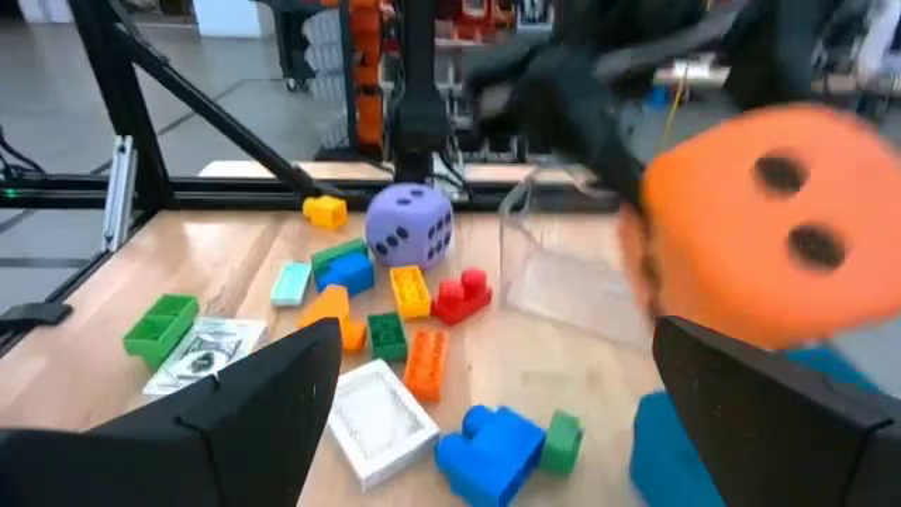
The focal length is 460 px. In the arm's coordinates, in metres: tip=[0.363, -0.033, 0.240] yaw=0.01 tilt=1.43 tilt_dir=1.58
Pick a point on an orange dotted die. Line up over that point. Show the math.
Orange dotted die: at (770, 196)
Spot straight below the gripper: below the picture
Error right in the picture ≈ 0.096 m
Error up in the picture ≈ 0.056 m
Picture right, in the arm's axes = (cos(yaw), sin(yaw)) = (cos(0.01), sin(0.01)) = (1.000, 0.010)
Picture up, in the arm's axes = (-sin(yaw), cos(yaw)) = (-0.010, 1.000)
Move = error right × picture right + error up × picture up = 0.096 × (1.000, 0.010) + 0.056 × (-0.010, 1.000) = (0.095, 0.057) m
Target = tip + move = (0.363, -0.033) + (0.095, 0.057) = (0.458, 0.024) m
Length of the move = √(0.095² + 0.057²) = 0.111 m
Lined up to begin with (within 0.02 m)? 0.111 ≥ 0.02, so no
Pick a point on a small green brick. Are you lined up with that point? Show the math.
Small green brick: at (565, 431)
Spot straight below the gripper: below the picture
Error right in the picture ≈ 0.074 m
Error up in the picture ≈ 0.138 m
Picture right, in the arm's axes = (cos(yaw), sin(yaw)) = (cos(0.01), sin(0.01)) = (1.000, 0.010)
Picture up, in the arm's axes = (-sin(yaw), cos(yaw)) = (-0.010, 1.000)
Move = error right × picture right + error up × picture up = 0.074 × (1.000, 0.010) + 0.138 × (-0.010, 1.000) = (0.073, 0.139) m
Target = tip + move = (0.363, -0.033) + (0.073, 0.139) = (0.436, 0.106) m
Length of the move = √(0.073² + 0.139²) = 0.157 m
Lined up (within 0.02 m)? 0.157 ≥ 0.02, so no
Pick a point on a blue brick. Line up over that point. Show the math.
Blue brick: at (348, 272)
Spot straight below the gripper: below the picture
Error right in the picture ≈ -0.119 m
Error up in the picture ≈ 0.327 m
Picture right, in the arm's axes = (cos(yaw), sin(yaw)) = (cos(0.01), sin(0.01)) = (1.000, 0.010)
Picture up, in the arm's axes = (-sin(yaw), cos(yaw)) = (-0.010, 1.000)
Move = error right × picture right + error up × picture up = -0.119 × (1.000, 0.010) + 0.327 × (-0.010, 1.000) = (-0.122, 0.326) m
Target = tip + move = (0.363, -0.033) + (-0.122, 0.326) = (0.241, 0.293) m
Length of the move = √((-0.122)² + 0.326²) = 0.348 m
Lined up to begin with (within 0.02 m)? 0.348 ≥ 0.02, so no
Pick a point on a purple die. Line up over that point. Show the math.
Purple die: at (411, 211)
Spot straight below the gripper: below the picture
Error right in the picture ≈ -0.054 m
Error up in the picture ≈ 0.378 m
Picture right, in the arm's axes = (cos(yaw), sin(yaw)) = (cos(0.01), sin(0.01)) = (1.000, 0.010)
Picture up, in the arm's axes = (-sin(yaw), cos(yaw)) = (-0.010, 1.000)
Move = error right × picture right + error up × picture up = -0.054 × (1.000, 0.010) + 0.378 × (-0.010, 1.000) = (-0.058, 0.377) m
Target = tip + move = (0.363, -0.033) + (-0.058, 0.377) = (0.305, 0.344) m
Length of the move = √((-0.058)² + 0.377²) = 0.381 m
Lined up to begin with (within 0.02 m)? 0.381 ≥ 0.02, so no
